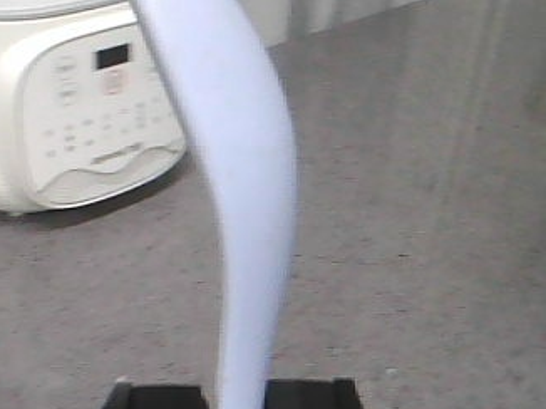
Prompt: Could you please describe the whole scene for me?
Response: A cream-white appliance with a small dark display and a panel of buttons sits on a speckled grey surface at the upper left. A long, smooth, pale bluish-white object runs down through the view in front of it. Dark gripper tips are visible at the bottom edge.

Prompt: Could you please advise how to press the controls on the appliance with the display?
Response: Gently, with one fingertip.

Prompt: is the grey counter located at [518, 250] behind the point at [240, 270] depth-wise
(Y/N)
Response: Y

Prompt: Estimate how far from the lens the point located at [236, 166] is. Use a full sentence.
Response: In this image, the depth of the point located at [236, 166] is roughly 10.4cm.

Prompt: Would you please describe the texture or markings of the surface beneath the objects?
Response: The surface has a mottled, speckled look with small darker and lighter flecks.

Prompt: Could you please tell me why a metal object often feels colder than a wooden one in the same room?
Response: Metal conducts heat away from your hand faster than wood does.

